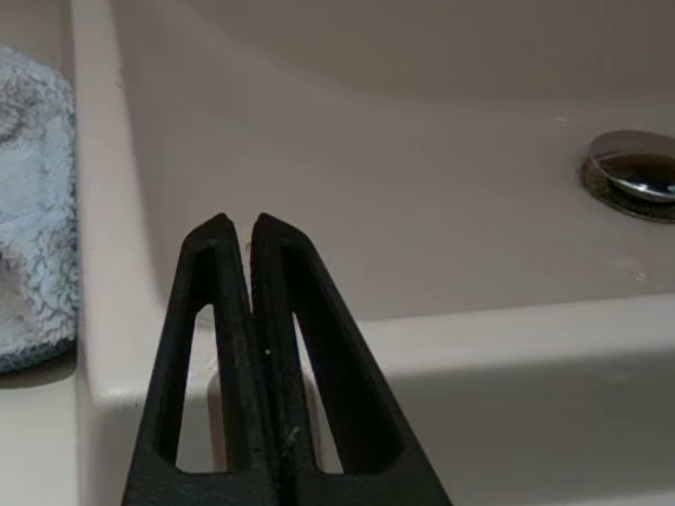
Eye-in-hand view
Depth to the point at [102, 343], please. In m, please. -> 0.147
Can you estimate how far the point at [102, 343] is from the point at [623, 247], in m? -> 0.305
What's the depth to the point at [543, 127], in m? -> 0.479
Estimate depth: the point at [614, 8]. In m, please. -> 0.496
